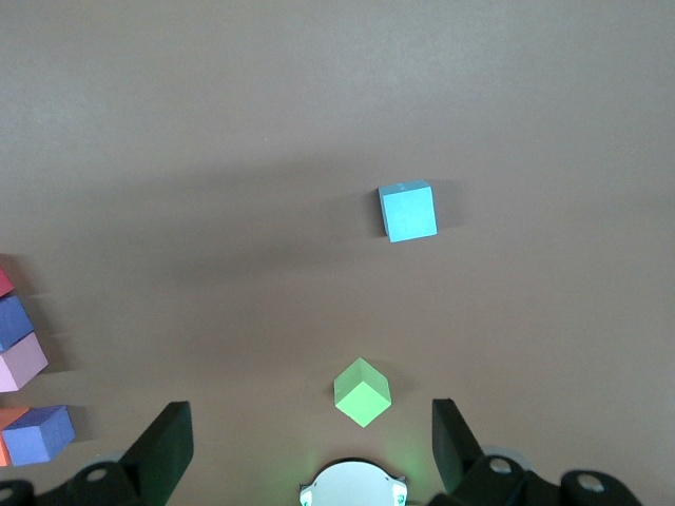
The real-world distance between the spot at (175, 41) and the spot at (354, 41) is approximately 8.4 inches.
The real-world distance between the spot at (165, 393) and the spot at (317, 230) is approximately 14.7 inches.
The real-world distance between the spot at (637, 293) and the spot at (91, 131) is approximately 31.1 inches.
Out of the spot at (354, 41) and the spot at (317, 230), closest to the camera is the spot at (354, 41).
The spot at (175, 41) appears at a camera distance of 19.1 inches.
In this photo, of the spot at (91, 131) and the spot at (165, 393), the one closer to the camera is the spot at (91, 131).
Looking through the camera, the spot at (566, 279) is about 23.1 inches away.
